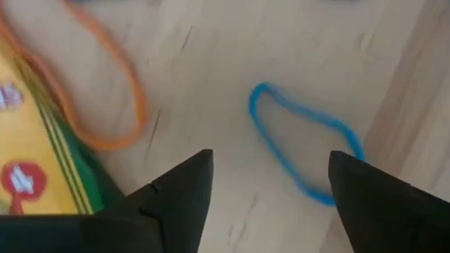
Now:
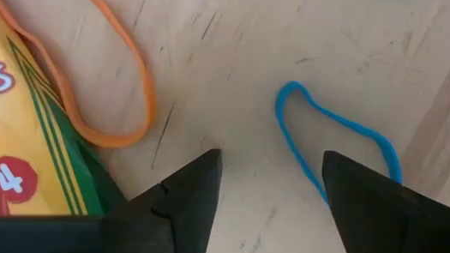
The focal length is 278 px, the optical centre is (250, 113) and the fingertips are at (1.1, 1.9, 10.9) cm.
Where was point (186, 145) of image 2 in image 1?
[174, 145]
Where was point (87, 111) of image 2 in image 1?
[85, 119]
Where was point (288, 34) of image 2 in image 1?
[255, 41]
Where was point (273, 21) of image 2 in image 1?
[241, 32]
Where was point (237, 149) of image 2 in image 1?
[219, 147]
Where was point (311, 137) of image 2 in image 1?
[281, 130]
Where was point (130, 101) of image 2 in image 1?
[123, 108]
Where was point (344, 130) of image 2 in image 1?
[311, 123]
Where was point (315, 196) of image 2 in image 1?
[292, 184]
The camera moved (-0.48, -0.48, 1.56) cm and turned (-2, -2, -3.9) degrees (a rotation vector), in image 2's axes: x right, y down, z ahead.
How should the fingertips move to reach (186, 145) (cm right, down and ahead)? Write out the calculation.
In image 1: (174, 145)
Lens distortion: small
Without the rotation = (174, 145) rotated by (2, 2, 3.9) degrees = (183, 130)
Parallax in y = 130 - 145 = -15 px
Pixels from centre = 130 - 113 = 17 px
Depth = (focal length * move down - pixels from centre * move ahead) / parallax = (278 * (-0.48) - 17 * 1.56) / (-15) = (-133.44 - 26.52) / (-15) = -159.96 / (-15) = 10.7 cm
Right of the camera = (x - centre x) * depth / focal length = (186 - 250) * 10.7 / 278 = -2.5 cm
Down from the camera = (y - centre y) * depth / focal length = (145 - 113) * 10.7 / 278 = 1.2 cm
Offset = (right, down, depth) - fingertips = (-2.5, 1.2, 10.7) - (1.1, 1.9, 10.9) = (-3.6, -0.7, -0.2) cm
Between the fingers? maybe
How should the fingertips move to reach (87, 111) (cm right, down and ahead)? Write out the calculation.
In image 1: (85, 119)
Lens distortion: small
Without the rotation = (85, 119) rotated by (2, 2, 3.9) degrees = (98, 99)
Parallax in y = 99 - 111 = -12 px
Pixels from centre = 99 - 113 = -14 px
Depth = (focal length * move down - pixels from centre * move ahead) / parallax = (278 * (-0.48) - (-14) * 1.56) / (-12) = (-133.44 - (-21.84)) / (-12) = -111.6 / (-12) = 9.3 cm
Right of the camera = (x - centre x) * depth / focal length = (87 - 250) * 9.3 / 278 = -5.5 cm
Down from the camera = (y - centre y) * depth / focal length = (111 - 113) * 9.3 / 278 = -0.1 cm
Offset = (right, down, depth) - fingertips = (-5.5, -0.1, 9.3) - (1.1, 1.9, 10.9) = (-6.6, -2.0, -1.6) cm
Between the fingers? no
